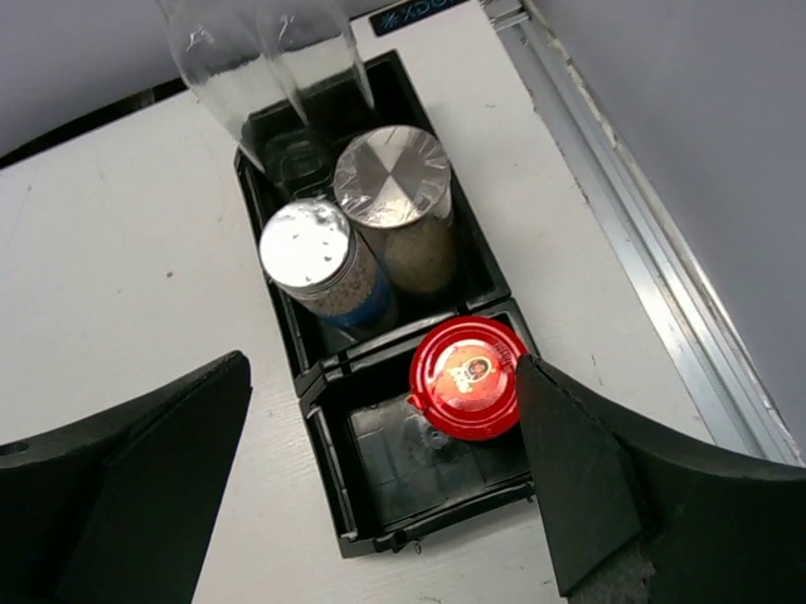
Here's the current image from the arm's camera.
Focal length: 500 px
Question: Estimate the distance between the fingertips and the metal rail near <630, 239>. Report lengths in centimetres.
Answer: 35.0 centimetres.

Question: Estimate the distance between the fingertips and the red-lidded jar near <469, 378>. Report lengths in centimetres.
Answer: 12.0 centimetres.

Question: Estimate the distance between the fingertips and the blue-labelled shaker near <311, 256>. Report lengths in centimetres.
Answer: 15.3 centimetres.

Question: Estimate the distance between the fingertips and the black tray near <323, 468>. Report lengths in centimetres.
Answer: 23.7 centimetres.

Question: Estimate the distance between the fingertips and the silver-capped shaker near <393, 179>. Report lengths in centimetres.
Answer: 16.5 centimetres.

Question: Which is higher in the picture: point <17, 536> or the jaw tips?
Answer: The jaw tips.

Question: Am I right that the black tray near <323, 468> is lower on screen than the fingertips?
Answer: Yes.

